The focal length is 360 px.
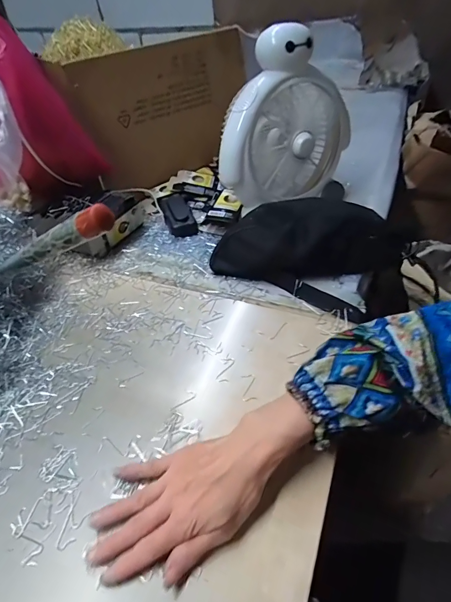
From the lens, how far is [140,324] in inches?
19.94

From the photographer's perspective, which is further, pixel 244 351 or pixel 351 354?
pixel 244 351

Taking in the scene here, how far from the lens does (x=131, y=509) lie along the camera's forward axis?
1.062 ft

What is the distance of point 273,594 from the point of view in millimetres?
288

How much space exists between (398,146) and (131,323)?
77.4 centimetres

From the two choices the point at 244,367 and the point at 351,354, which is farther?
the point at 244,367

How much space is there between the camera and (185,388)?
0.426m

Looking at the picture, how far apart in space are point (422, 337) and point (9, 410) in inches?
17.54

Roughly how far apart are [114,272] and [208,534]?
0.413m

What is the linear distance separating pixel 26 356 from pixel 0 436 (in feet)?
0.358

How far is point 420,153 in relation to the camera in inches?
30.63

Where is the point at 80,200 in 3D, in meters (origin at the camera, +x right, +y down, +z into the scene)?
(-0.244, -0.168, 0.606)

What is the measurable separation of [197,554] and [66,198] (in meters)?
0.557

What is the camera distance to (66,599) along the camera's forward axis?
295 mm

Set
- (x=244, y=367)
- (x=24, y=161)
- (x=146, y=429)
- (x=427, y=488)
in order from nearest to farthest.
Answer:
(x=146, y=429)
(x=244, y=367)
(x=24, y=161)
(x=427, y=488)

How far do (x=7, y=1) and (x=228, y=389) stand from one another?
2.366m

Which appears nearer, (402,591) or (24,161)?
(402,591)

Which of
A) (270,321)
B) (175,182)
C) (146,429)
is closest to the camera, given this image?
(146,429)

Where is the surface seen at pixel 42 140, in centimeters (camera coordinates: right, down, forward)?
(-27.9, -24.4, 55.0)

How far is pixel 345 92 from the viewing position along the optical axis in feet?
3.861

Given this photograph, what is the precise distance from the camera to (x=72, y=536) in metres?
0.325

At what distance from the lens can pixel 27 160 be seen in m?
0.544

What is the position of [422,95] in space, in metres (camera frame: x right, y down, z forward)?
(0.574, -0.598, 1.052)
